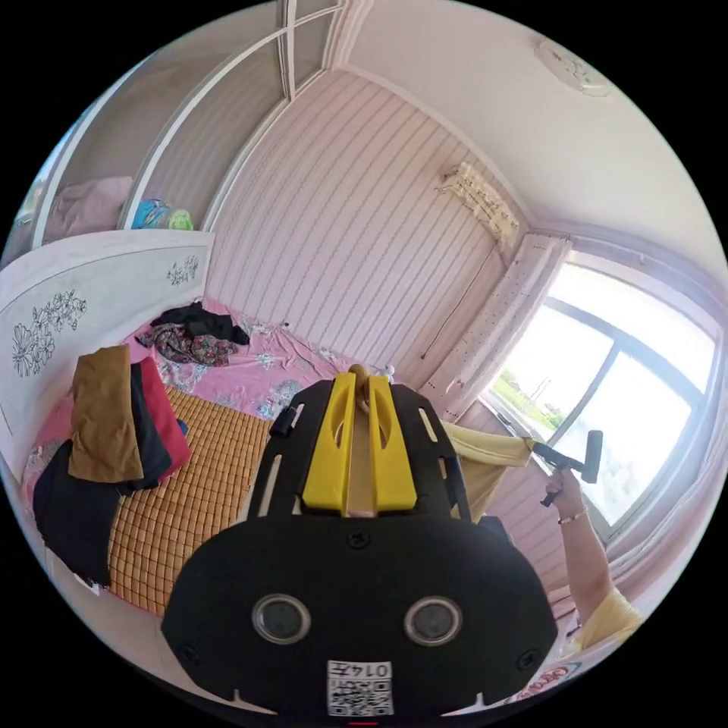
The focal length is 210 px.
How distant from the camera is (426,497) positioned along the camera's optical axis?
61mm

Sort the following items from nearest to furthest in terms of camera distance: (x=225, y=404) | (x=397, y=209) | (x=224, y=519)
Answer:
(x=224, y=519)
(x=225, y=404)
(x=397, y=209)

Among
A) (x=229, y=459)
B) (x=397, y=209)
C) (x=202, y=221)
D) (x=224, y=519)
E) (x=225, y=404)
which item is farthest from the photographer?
(x=397, y=209)

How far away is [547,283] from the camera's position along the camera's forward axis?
1.719 meters

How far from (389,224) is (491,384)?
6.238ft

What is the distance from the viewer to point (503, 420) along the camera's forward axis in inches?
69.25

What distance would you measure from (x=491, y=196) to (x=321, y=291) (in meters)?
2.031

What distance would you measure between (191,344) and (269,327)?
0.866m

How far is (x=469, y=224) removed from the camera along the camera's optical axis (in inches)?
70.61

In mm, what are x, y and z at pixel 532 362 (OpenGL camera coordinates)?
(1740, 98, -1831)

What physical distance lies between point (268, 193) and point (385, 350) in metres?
1.907

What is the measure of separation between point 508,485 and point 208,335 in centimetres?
244.5

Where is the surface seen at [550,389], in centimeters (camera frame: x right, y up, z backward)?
(176.4, -16.5, -159.1)

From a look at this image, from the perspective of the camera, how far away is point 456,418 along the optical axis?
209.9 centimetres

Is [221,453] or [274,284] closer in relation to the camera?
[221,453]

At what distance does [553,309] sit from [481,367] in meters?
1.128

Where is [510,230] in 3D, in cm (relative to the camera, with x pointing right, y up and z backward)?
(165.8, 162.8, -178.4)

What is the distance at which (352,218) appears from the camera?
1562 mm

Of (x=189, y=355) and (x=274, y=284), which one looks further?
(x=274, y=284)

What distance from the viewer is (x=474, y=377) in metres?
2.084

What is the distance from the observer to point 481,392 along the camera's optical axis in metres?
2.022

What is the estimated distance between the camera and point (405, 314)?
7.163 ft

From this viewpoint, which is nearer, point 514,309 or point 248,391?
point 248,391
